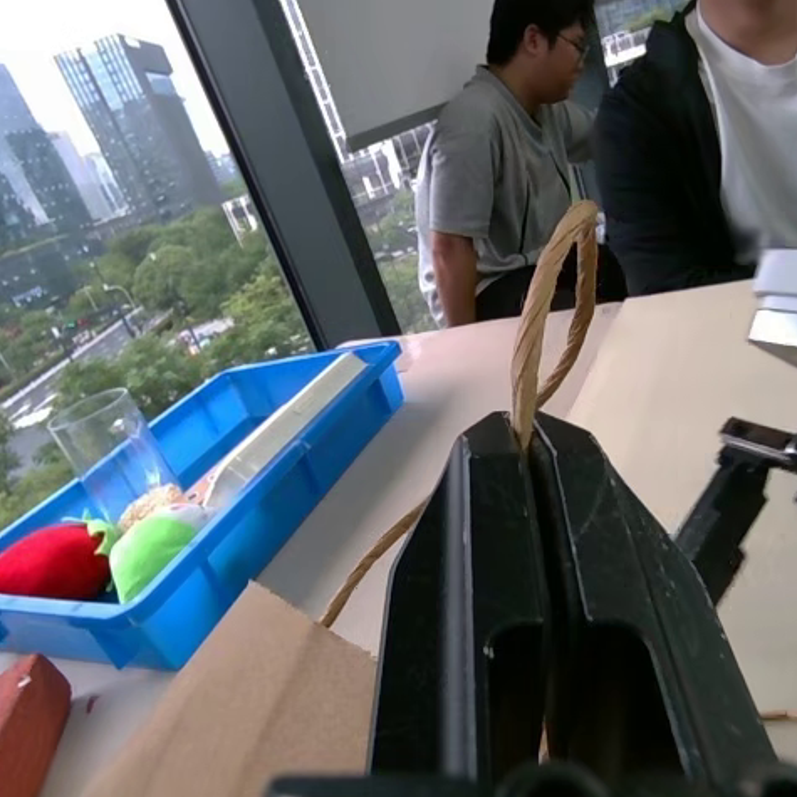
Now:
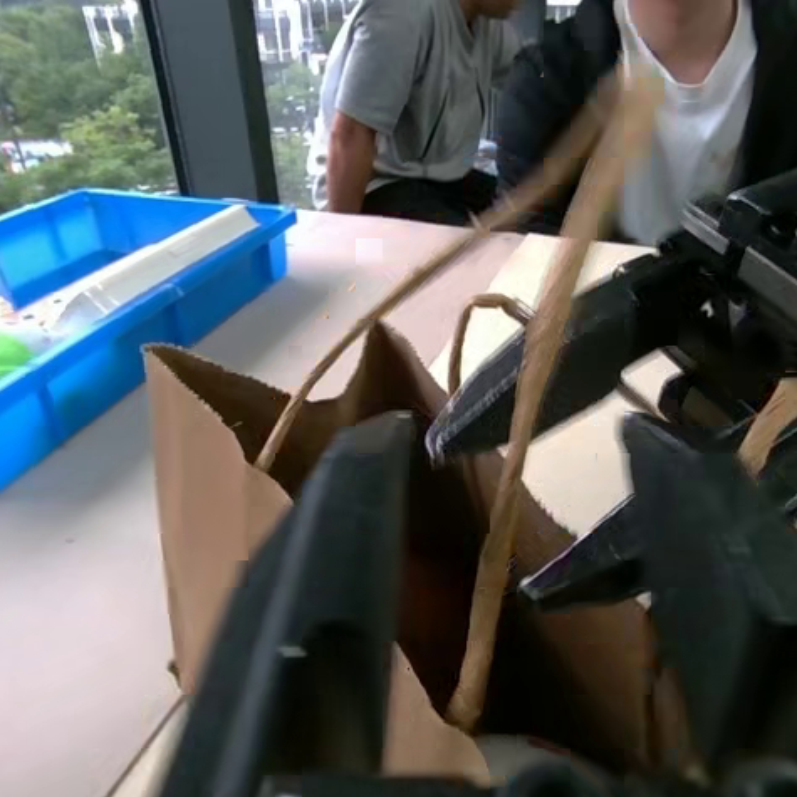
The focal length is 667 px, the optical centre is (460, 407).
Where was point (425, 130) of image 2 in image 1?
[516, 223]
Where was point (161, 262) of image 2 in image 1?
[289, 422]
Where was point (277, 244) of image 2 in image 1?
[388, 376]
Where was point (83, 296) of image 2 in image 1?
[227, 470]
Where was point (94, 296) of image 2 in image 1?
[236, 468]
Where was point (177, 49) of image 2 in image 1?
[289, 221]
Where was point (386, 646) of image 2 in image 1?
on the gripper
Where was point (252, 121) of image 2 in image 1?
[362, 262]
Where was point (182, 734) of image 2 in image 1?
on the gripper
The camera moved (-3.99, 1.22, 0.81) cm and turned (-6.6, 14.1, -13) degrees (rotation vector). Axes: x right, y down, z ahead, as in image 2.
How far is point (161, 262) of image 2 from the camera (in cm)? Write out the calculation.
Match in image 1: (289, 422)
Lens distortion: small
Corrected for the turn = (289, 422) rotated by (6.6, -14.1, 13) degrees = (108, 280)
Parallax in x = 108 - 161 = -53 px
Pixels from centre = 108 - 460 = -352 px
Depth = (focal length × move right - pixels from centre × move ahead) / parallax = (667 × (-3.99) - (-352) × 0.81) / (-53) = (-2661.33 - (-285.12)) / (-53) = -2376.21 / (-53) = 44.8 cm
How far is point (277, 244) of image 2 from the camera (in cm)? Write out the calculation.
Match in image 1: (388, 376)
Lens distortion: small
Corrected for the turn = (388, 376) rotated by (6.6, -14.1, 13) degrees = (232, 258)
Parallax in x = 232 - 277 = -45 px
Pixels from centre = 232 - 460 = -228 px
Depth = (focal length × move right - pixels from centre × move ahead) / parallax = (667 × (-3.99) - (-228) × 0.81) / (-45) = (-2661.33 - (-184.68)) / (-45) = -2476.65 / (-45) = 55.0 cm
